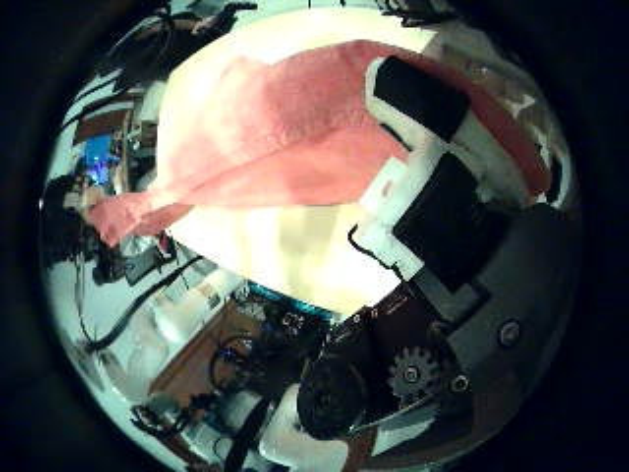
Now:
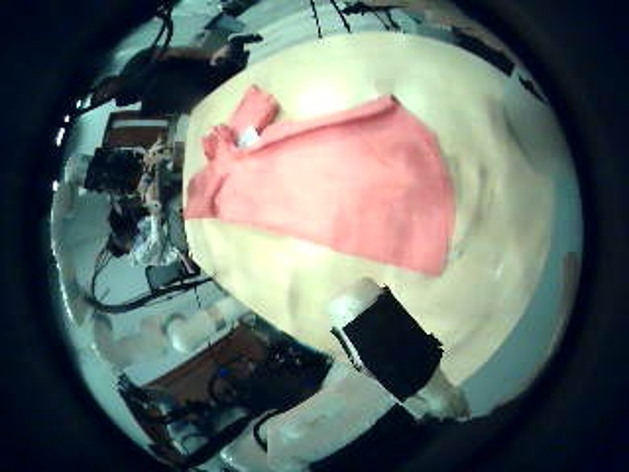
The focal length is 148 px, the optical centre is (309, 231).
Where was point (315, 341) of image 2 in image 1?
[322, 298]
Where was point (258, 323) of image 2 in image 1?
[252, 294]
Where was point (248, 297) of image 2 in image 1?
[242, 264]
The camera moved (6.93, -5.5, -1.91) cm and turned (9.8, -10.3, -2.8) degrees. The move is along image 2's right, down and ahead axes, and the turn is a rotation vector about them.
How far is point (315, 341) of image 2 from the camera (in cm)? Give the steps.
In image 1: (322, 298)
Lens distortion: too large to triangulate
Depth ≈ 33.3 cm
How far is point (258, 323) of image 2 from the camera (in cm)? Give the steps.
In image 1: (252, 294)
Lens distortion: too large to triangulate
Depth ≈ 54.0 cm
